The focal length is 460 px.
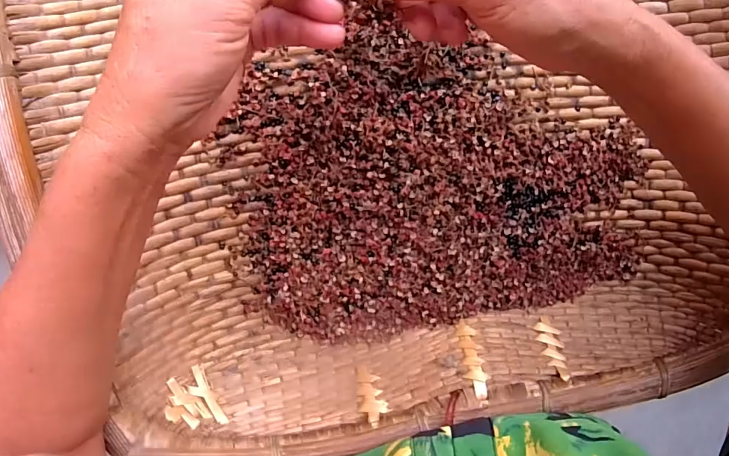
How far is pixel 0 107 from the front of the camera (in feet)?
0.668

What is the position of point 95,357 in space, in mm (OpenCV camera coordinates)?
(-129, 66, 192)

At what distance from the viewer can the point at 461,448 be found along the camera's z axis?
240 millimetres

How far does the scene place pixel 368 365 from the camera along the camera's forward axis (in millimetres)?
355

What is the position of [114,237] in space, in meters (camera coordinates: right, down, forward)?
(-0.104, 0.005, 0.173)

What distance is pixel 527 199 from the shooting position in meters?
0.344

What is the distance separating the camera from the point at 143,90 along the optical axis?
14.2cm

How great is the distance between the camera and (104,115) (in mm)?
144

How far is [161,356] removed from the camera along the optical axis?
0.315m

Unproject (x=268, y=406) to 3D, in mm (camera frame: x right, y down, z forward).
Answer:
(-74, 145, 348)

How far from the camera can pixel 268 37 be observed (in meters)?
0.193

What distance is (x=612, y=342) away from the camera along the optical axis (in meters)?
0.336
